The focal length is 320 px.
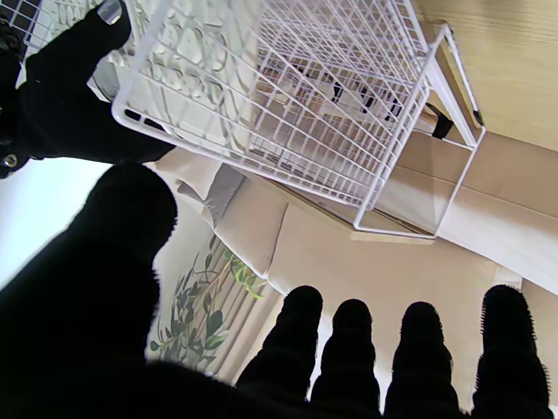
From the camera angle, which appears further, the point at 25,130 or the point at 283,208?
the point at 283,208

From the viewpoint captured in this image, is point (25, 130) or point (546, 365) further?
point (546, 365)

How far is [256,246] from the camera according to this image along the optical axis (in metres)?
0.626

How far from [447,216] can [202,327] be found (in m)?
0.514

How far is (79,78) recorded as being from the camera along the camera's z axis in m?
0.214

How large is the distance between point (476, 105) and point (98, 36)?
37.5 cm

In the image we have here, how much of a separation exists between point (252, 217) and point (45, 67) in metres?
0.466

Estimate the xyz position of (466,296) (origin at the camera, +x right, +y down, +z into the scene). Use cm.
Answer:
(25.2, 11.7, 39.9)

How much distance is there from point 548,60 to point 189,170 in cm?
65.1

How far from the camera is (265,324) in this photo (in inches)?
22.64

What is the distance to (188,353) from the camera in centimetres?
67.4

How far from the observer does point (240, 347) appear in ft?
1.963

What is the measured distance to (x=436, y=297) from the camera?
420mm

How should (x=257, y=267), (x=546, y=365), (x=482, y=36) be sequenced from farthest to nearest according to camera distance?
(x=257, y=267), (x=546, y=365), (x=482, y=36)

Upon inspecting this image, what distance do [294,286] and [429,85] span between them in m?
0.380

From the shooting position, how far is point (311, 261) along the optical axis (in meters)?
0.546

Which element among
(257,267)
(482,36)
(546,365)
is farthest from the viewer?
(257,267)

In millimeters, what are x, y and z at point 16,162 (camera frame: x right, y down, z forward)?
(-196, -35, 262)

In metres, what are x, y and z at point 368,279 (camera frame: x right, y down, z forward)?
(0.140, 0.109, 0.482)

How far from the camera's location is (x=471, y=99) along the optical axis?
1.112 ft

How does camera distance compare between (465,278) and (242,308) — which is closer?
(465,278)

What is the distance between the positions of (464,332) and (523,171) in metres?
0.230

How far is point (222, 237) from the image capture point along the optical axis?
687 mm
